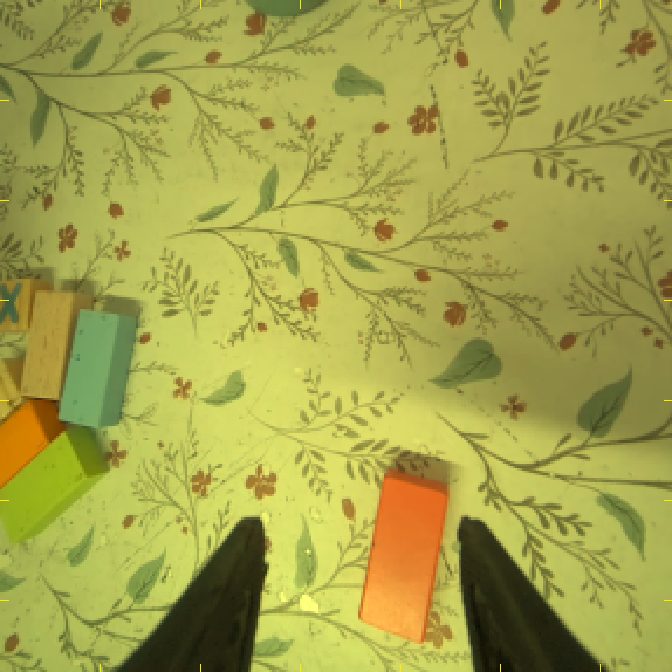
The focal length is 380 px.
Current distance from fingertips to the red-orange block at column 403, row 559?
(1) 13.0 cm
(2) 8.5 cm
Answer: (2)
